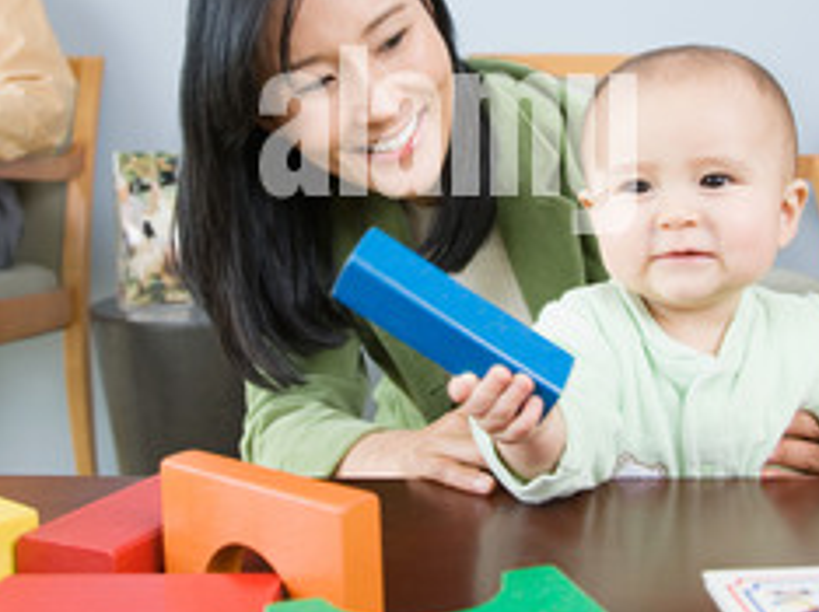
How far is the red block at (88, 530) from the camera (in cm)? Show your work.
Edges: (16, 543), (162, 542)
Actual size: about 8.2 cm
Size in pixels = sqrt((162 - 16)^2 + (543 - 542)^2) = 146 px
Focal length: about 1180 px
Distance from the camera = focal length * actual size / size in pixels = 1180 * 8.2 / 146 = 66.3 cm
